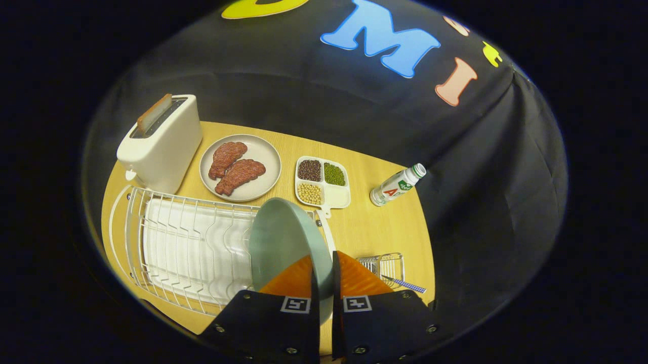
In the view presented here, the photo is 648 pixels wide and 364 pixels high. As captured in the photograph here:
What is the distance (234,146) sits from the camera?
0.370m

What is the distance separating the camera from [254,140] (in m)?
0.409

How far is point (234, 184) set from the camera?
32.4 cm

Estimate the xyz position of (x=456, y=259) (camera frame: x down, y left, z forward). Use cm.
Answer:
(47.7, -75.2, 66.7)

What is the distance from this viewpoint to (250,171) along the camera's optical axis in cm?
35.9

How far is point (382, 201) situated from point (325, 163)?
0.214 metres

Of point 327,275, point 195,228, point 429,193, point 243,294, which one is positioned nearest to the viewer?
point 243,294

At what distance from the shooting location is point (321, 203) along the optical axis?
0.401m

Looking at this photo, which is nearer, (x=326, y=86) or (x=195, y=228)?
(x=195, y=228)

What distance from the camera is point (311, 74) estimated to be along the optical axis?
1.244 feet

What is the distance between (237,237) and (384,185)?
39.8 centimetres

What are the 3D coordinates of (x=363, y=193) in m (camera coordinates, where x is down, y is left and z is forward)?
(0.017, -0.107, 0.508)

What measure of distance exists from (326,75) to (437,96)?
44.2 centimetres

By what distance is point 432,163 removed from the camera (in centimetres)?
81.2

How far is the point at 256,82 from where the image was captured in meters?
0.364

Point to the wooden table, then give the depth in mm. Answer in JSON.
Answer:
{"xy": [375, 228], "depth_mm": 457}

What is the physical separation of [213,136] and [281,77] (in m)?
0.284

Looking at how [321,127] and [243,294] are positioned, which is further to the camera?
[321,127]
